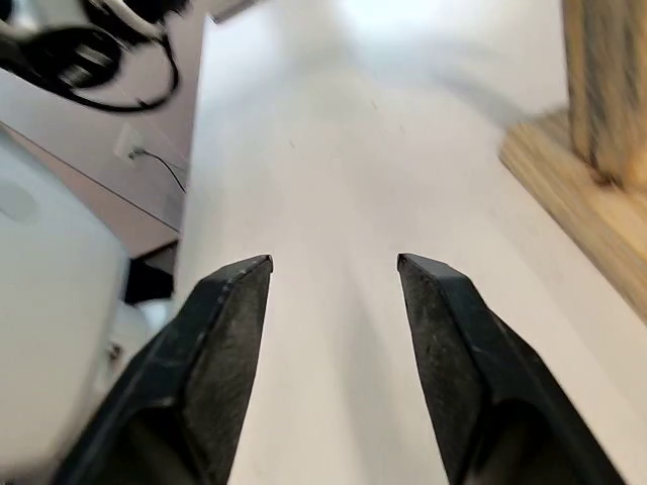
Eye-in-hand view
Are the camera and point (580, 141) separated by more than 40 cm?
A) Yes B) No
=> B
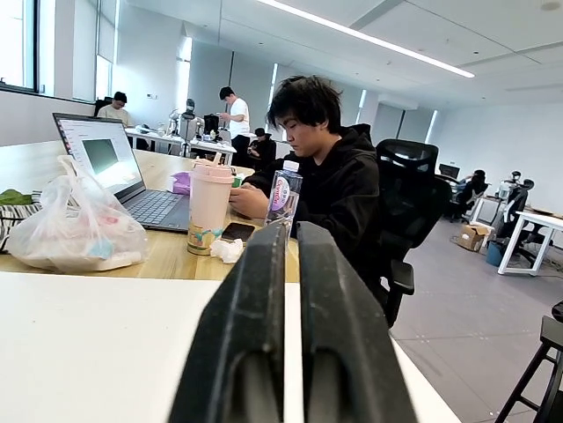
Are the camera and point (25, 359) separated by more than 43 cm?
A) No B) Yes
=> A
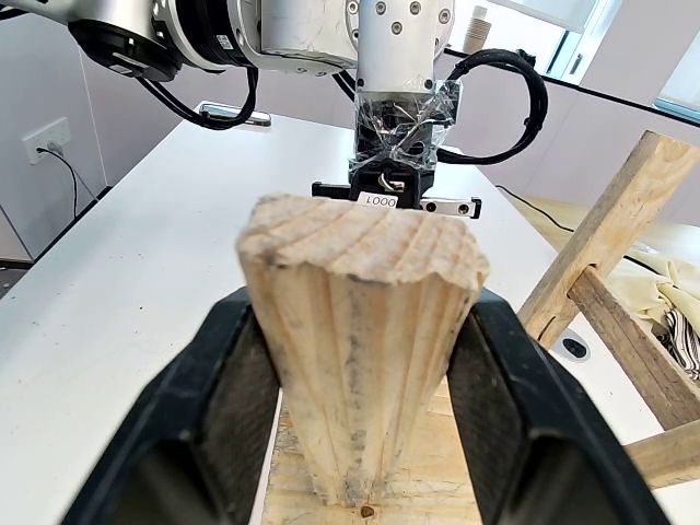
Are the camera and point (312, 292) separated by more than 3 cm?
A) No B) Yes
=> B
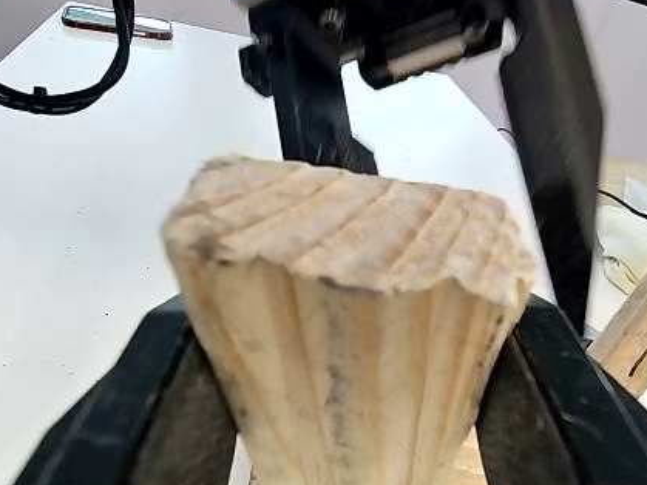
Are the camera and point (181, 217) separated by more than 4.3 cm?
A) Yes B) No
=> A
